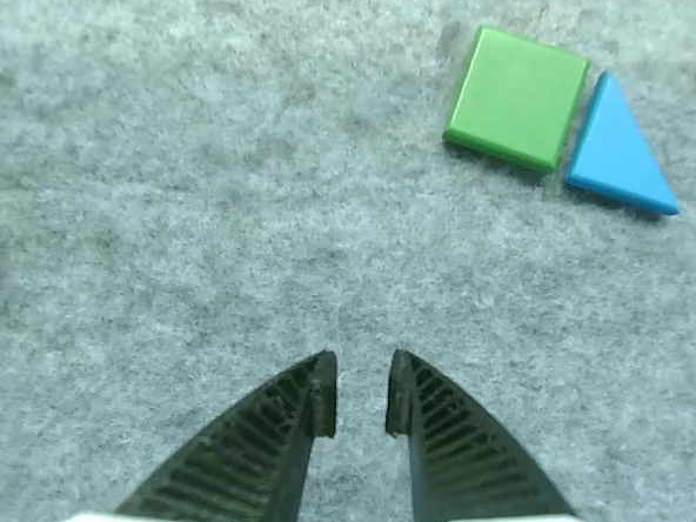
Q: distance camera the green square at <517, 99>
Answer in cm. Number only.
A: 16.0
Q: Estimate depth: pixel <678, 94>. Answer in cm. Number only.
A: 16.4
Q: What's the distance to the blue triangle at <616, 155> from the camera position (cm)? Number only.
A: 16.0
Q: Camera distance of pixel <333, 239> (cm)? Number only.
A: 16.7
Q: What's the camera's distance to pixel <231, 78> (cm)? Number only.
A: 17.4
